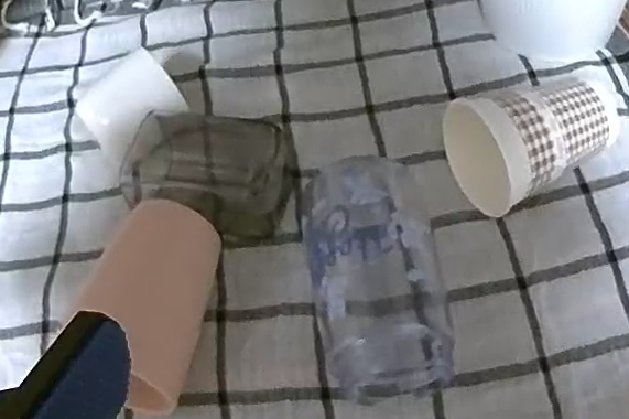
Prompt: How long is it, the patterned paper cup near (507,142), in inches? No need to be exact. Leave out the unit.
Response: 4

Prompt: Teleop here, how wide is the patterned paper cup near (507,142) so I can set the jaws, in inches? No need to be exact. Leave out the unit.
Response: 2

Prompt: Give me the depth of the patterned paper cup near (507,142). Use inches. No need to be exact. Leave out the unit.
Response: 15

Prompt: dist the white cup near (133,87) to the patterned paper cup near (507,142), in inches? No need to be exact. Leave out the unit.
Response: 10

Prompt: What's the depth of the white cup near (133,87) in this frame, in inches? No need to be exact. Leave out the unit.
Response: 17

